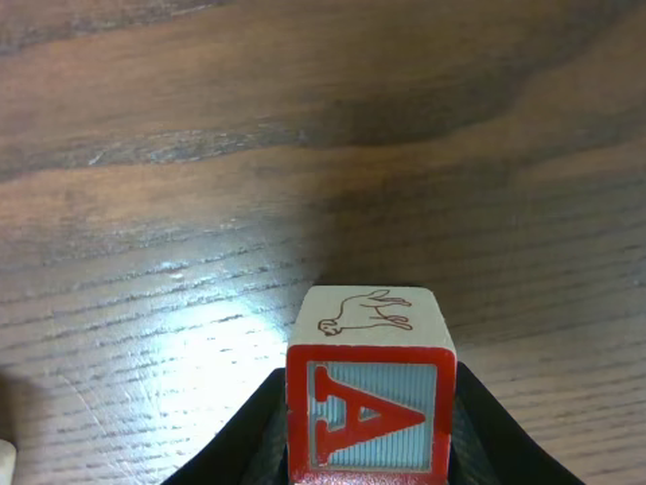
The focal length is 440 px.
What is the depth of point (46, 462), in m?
0.12
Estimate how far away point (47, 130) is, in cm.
9.8
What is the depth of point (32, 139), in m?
0.10
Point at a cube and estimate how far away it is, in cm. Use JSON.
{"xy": [370, 357], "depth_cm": 7.3}
